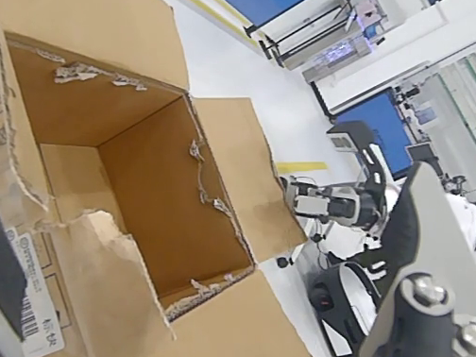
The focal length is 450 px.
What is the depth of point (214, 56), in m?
3.705
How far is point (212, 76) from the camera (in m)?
3.450
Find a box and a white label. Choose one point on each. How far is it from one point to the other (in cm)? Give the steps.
Box: pixel (139, 199), depth ≈ 59.8 cm
White label: pixel (42, 331), depth ≈ 27.4 cm
Gap in the image plane ≈ 5.1 cm
Depth gap = 59.8 − 27.4 = 32.4 cm
Total distance = √(gap in the image plane² + depth gap²) = √(5.1² + 32.4²) = 32.8 cm
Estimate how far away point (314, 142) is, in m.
5.498
